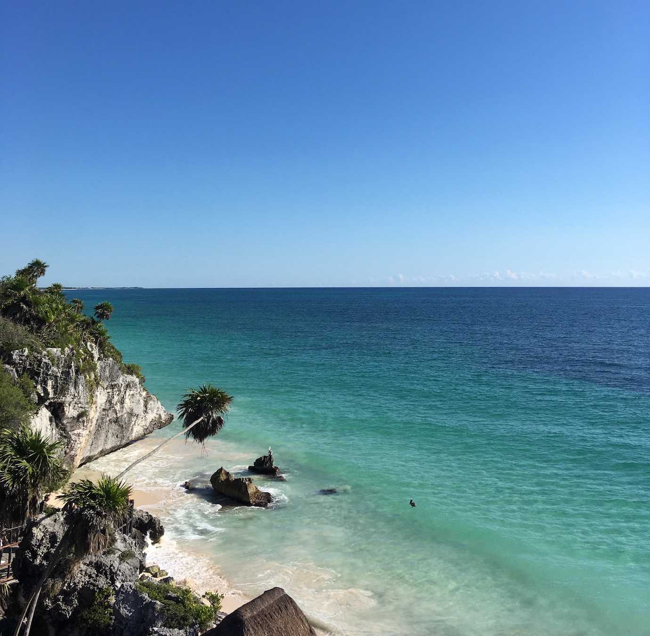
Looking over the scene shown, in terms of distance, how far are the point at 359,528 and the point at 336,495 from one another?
14.4 ft

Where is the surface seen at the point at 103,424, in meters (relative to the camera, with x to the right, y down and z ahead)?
(-17.79, 8.58, 38.41)

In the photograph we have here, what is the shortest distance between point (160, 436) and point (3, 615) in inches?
1023

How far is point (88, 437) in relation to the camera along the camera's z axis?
1426 inches

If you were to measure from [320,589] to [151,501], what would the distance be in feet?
46.6

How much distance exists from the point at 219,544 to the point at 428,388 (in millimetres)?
37706

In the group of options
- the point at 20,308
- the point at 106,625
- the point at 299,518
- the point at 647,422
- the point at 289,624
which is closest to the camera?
the point at 289,624

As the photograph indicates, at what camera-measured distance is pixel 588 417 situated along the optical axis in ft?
153

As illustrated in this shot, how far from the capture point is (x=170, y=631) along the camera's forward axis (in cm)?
1642

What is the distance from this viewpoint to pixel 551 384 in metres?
59.5

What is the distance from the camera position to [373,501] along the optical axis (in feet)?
107

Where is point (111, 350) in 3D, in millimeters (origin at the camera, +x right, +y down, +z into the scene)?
(-18720, 2848, 41938)

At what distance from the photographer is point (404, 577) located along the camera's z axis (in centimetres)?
2442

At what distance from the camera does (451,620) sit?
845 inches

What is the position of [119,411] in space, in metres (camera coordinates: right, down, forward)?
(-17.27, 7.89, 40.28)

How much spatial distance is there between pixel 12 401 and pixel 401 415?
1355 inches

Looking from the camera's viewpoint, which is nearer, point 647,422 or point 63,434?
point 63,434

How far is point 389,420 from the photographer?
4803 centimetres

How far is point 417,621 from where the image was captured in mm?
21406

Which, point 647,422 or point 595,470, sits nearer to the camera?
point 595,470

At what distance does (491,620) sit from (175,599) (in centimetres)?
1383

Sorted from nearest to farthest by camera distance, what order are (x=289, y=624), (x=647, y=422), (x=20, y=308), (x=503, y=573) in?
(x=289, y=624)
(x=503, y=573)
(x=20, y=308)
(x=647, y=422)

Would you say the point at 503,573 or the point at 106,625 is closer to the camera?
the point at 106,625
